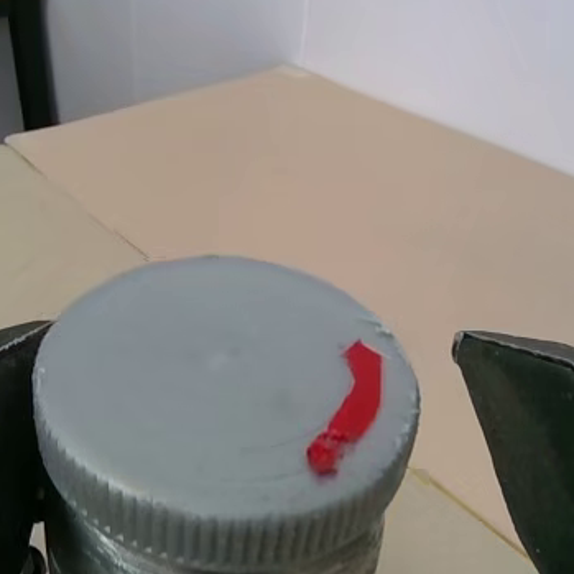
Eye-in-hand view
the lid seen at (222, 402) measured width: 4.4 cm.
